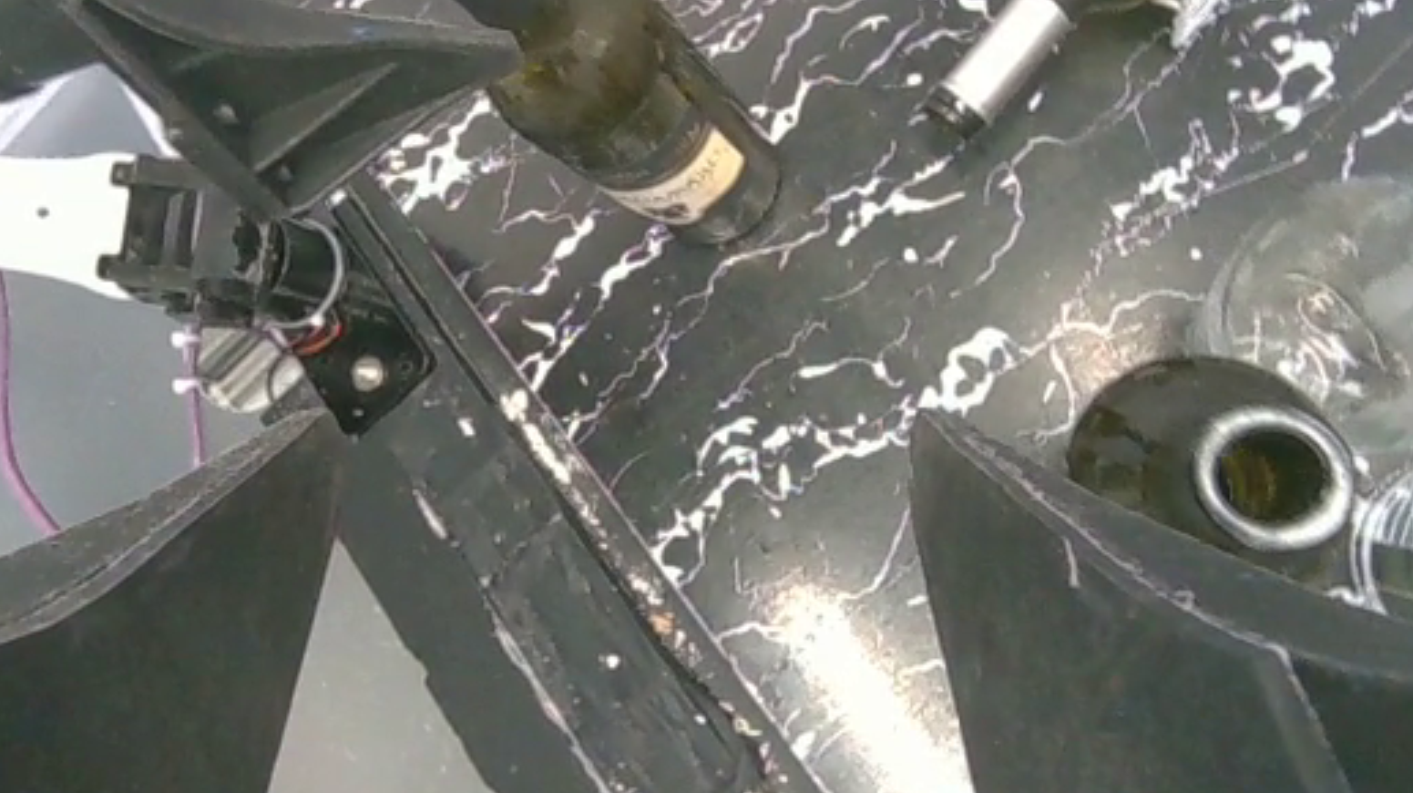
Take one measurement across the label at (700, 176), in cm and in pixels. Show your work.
Actual span ≈ 5.2 cm
Edges: (639, 213), (740, 153)
Span in the image = sqrt((740 - 639)^2 + (213 - 153)^2) = 117 px
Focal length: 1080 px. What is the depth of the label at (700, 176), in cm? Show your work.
Depth = focal length * actual span / span in the image = 1080 * 5.2 / 117 = 48.0 cm
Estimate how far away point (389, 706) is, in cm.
58.5
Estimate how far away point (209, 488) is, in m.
0.111
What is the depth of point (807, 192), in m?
0.551
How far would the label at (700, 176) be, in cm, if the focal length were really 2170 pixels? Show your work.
Depth = focal length * actual span / span in the image = 2170 * 5.2 / 117 = 96.4 cm
